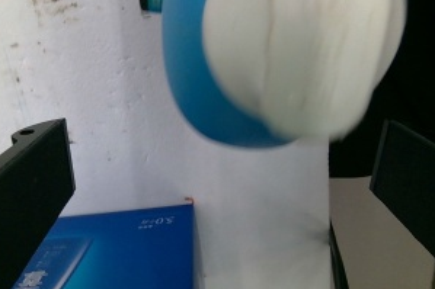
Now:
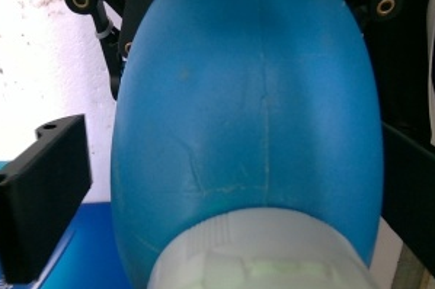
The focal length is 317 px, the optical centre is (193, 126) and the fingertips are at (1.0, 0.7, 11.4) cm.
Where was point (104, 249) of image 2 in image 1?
[125, 254]
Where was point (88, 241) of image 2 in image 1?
[108, 248]
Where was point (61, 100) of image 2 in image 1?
[76, 107]
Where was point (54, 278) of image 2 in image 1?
[75, 282]
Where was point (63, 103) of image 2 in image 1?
[78, 110]
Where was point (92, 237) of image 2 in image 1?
[112, 243]
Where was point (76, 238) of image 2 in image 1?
[95, 246]
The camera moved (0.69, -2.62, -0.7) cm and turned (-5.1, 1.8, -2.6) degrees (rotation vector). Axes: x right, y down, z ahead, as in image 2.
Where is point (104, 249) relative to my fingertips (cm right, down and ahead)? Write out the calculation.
Match in image 1: (125, 254)
Lens distortion: small
Corrected for the turn = (125, 254) rotated by (5.1, -1.8, 2.6) degrees = (112, 220)
Shift in y = 220 - 249 = -29 px
Pixels from centre = 220 - 126 = 94 px
Depth = (focal length * move down - pixels from centre * move ahead) / shift = (317 * (-2.62) - 94 * (-0.7)) / (-29) = (-830.54 - (-65.8)) / (-29) = -764.74 / (-29) = 26.4 cm
Right of the camera = (x - centre x) * depth / focal length = (104 - 193) * 26.4 / 317 = -7.4 cm
Down from the camera = (y - centre y) * depth / focal length = (249 - 126) * 26.4 / 317 = 10.2 cm
Offset = (right, down, depth) - fingertips = (-7.4, 10.2, 26.4) - (1.0, 0.7, 11.4) = (-8.4, 9.5, 15.0) cm
Between the fingers? no
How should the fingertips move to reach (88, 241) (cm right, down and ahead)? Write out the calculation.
Match in image 1: (108, 248)
Lens distortion: small
Corrected for the turn = (108, 248) rotated by (5.1, -1.8, 2.6) degrees = (95, 213)
Shift in y = 213 - 241 = -28 px
Pixels from centre = 213 - 126 = 87 px
Depth = (focal length * move down - pixels from centre * move ahead) / shift = (317 * (-2.62) - 87 * (-0.7)) / (-28) = (-830.54 - (-60.9)) / (-28) = -769.64 / (-28) = 27.5 cm
Right of the camera ≈ -9.2 cm
Down from the camera ≈ 10.1 cm
Offset = (right, down, depth) - fingertips = (-9.2, 10.1, 27.5) - (1.0, 0.7, 11.4) = (-10.2, 9.4, 16.1) cm
Between the fingers? no
